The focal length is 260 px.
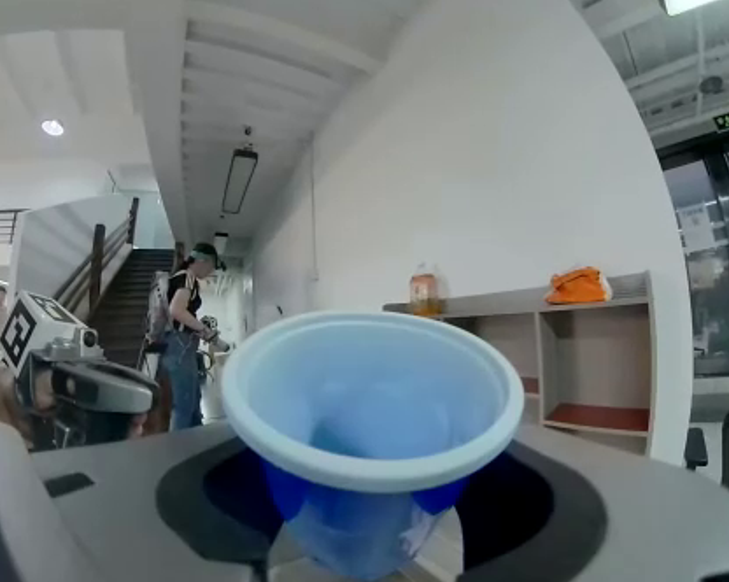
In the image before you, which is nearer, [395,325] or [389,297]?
[395,325]

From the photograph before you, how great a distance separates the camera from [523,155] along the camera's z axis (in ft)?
2.193

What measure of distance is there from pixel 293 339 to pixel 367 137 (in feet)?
5.314

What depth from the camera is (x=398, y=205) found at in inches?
46.72

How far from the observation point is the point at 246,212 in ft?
11.945

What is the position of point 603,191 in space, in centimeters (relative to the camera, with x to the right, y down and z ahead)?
(59.4, -25.0, 48.8)

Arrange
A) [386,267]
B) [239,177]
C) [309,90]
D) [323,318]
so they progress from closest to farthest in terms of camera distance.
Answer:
[323,318], [386,267], [309,90], [239,177]

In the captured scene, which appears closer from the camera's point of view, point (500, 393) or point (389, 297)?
point (500, 393)

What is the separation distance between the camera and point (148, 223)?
16.873 feet

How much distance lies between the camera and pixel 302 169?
238.2 centimetres

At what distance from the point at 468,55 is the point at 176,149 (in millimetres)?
2263

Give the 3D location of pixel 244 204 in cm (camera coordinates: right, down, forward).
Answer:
(-164.7, -117.6, 336.4)

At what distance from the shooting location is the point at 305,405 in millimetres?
87

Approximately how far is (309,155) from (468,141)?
179.0 cm

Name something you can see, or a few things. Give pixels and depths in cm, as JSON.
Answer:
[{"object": "cup", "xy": [368, 425], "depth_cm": 9.6}]

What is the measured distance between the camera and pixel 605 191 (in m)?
0.484

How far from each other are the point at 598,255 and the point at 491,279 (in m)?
0.332

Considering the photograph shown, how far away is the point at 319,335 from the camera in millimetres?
88
